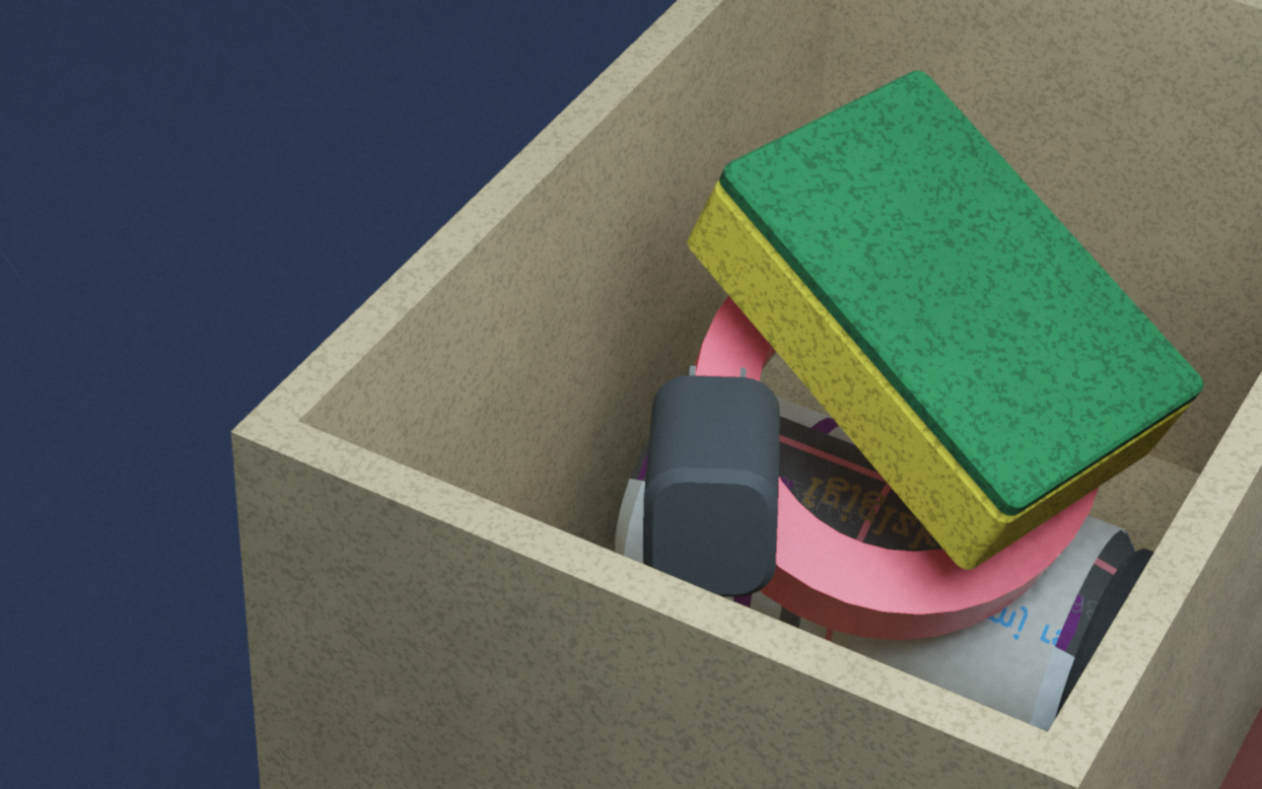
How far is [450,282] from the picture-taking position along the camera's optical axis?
63.7 cm

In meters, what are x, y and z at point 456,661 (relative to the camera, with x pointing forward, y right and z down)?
(0.596, -0.039, 0.059)

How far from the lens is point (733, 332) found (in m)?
0.69

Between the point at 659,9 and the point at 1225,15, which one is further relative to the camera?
the point at 659,9

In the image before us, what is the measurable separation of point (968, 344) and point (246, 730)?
110.4 centimetres

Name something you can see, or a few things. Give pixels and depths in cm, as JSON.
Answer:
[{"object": "plug", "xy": [713, 483], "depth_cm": 61.6}]

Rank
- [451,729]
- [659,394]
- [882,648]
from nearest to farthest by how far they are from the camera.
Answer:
[451,729] → [659,394] → [882,648]

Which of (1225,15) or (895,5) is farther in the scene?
(895,5)

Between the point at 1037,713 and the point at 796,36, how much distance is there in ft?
0.71

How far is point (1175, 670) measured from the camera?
0.58 m

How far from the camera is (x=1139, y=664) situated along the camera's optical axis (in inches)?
21.47

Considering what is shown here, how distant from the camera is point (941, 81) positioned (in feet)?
2.64

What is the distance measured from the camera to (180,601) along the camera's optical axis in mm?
1764

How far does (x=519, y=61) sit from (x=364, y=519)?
1705mm

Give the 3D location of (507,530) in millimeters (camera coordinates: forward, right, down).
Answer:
(569, -26, 29)

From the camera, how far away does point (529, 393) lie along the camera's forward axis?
2.311ft

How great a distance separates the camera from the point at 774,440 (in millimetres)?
637

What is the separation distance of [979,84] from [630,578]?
0.29 metres
